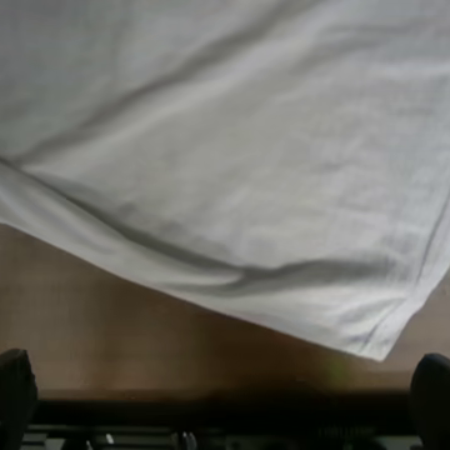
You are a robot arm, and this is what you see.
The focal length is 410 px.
<question>Figure out whether the cloth seen at x=244, y=148 lies left or right of the hand.
A) left B) right</question>
<answer>B)</answer>
<question>The cloth seen at x=244, y=148 relative to the end effector axis, up/down, as seen from the wrist camera in metres?</question>
<answer>0.012 m up</answer>
<question>how far do I still have to push forward to be even with the cloth seen at x=244, y=148
A) 0.108 m B) 0.374 m C) 0.247 m D) 0.163 m</question>
<answer>D)</answer>
